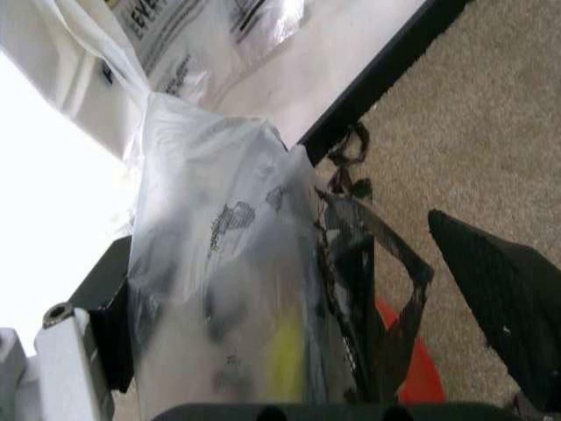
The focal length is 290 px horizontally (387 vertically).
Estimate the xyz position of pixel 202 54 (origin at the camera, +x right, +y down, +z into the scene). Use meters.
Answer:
(-0.086, -0.136, 0.325)

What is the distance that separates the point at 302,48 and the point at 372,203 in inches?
7.24

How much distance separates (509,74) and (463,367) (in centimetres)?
25.0

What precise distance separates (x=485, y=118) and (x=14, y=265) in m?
0.74

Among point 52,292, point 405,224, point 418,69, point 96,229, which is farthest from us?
point 52,292

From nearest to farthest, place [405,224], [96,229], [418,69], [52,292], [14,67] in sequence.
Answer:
[14,67] → [405,224] → [418,69] → [96,229] → [52,292]

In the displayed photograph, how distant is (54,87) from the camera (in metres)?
0.28

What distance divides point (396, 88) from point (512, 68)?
5.29 inches

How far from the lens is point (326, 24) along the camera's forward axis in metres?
0.36

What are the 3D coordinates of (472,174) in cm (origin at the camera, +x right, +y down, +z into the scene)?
(22.0, -3.2, 31.9)

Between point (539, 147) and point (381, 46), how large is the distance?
204 mm

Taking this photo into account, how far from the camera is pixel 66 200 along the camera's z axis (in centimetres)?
44.2

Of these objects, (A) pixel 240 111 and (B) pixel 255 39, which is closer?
(B) pixel 255 39

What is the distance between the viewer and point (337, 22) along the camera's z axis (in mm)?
364

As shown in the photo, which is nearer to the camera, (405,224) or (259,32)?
(259,32)

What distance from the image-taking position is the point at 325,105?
0.43 m

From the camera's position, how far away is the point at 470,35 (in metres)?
0.36

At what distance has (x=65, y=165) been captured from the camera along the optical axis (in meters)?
0.41

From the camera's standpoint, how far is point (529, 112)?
0.975 feet

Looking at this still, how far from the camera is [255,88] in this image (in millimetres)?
396

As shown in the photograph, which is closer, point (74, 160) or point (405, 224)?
point (405, 224)

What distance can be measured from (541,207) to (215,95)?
0.36m

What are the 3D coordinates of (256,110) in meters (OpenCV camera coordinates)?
(-0.031, -0.112, 0.415)
